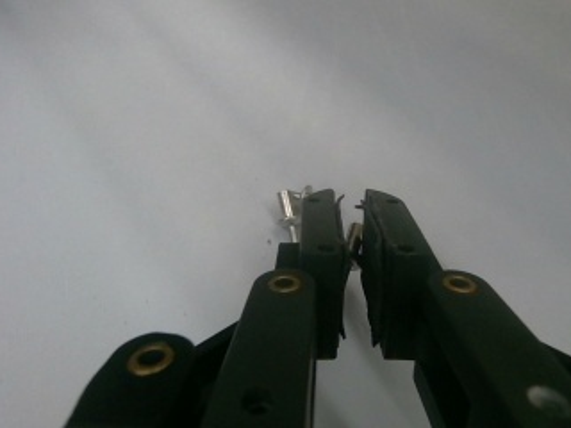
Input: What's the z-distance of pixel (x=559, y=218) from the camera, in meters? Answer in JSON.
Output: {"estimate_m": 0.121}
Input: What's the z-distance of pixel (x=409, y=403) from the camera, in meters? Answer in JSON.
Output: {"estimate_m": 0.102}
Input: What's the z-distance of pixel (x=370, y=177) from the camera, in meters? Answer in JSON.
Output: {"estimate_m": 0.137}
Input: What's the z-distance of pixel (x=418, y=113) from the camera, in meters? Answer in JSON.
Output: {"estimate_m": 0.148}
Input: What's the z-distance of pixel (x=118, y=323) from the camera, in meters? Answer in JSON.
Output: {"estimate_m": 0.122}
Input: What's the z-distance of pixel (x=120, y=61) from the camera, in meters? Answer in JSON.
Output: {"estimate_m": 0.180}
